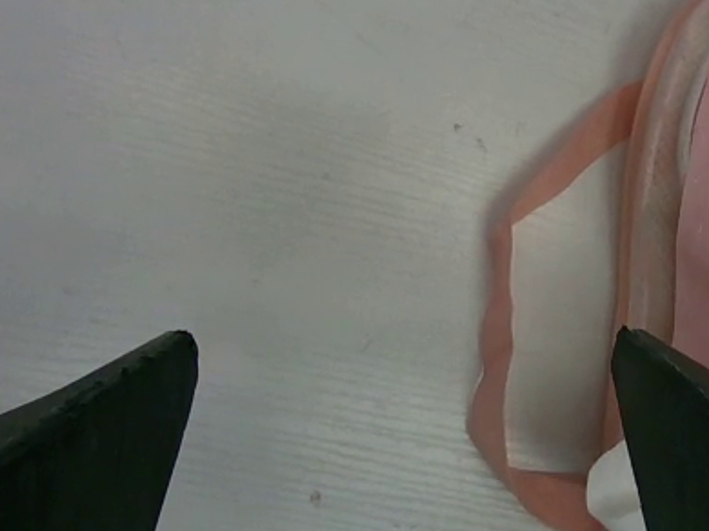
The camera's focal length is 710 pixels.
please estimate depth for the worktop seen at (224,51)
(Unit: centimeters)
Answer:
26.7 centimetres
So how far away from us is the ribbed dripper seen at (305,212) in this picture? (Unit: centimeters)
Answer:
not in this picture
